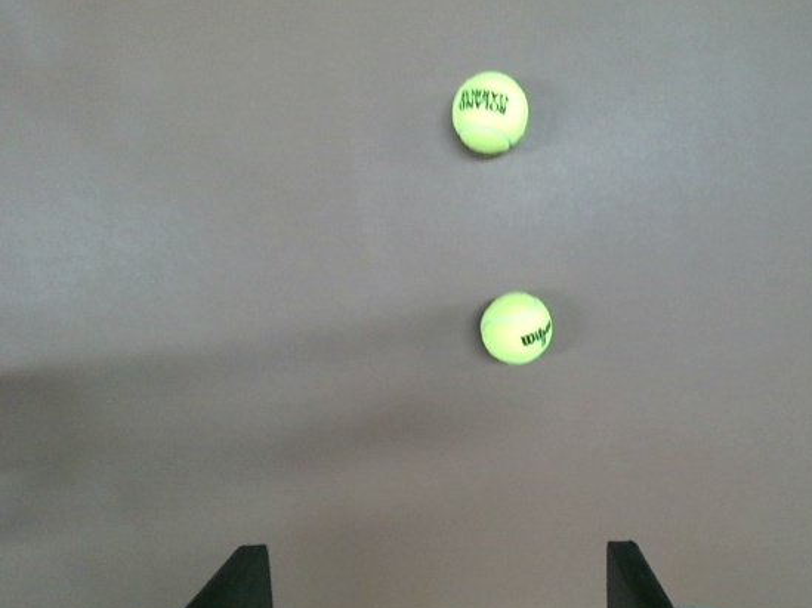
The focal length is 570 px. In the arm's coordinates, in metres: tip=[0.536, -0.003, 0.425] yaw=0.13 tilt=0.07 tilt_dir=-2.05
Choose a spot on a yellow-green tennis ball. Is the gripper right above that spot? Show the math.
Yellow-green tennis ball: pixel (491, 105)
Where the gripper would land: (478, 334)
Error right in the picture ~ 0.015 m
Error up in the picture ~ 0.202 m
Picture right, in the arm's axes = (cos(yaw), sin(yaw)) = (cos(0.13), sin(0.13)) = (0.992, 0.130)
Picture up, in the arm's axes = (-sin(yaw), cos(yaw)) = (-0.130, 0.992)
Move = error right * picture right + error up * picture up = 0.015 * (0.992, 0.130) + 0.202 * (-0.130, 0.992) = (-0.011, 0.202) m
Target = tip + move = (0.536, -0.003) + (-0.011, 0.202) = (0.525, 0.199) m
Length of the move = sqrt((-0.011)**2 + 0.202**2) = 0.202 m
Lined up (within 0.02 m)? 0.202 >= 0.02, so no
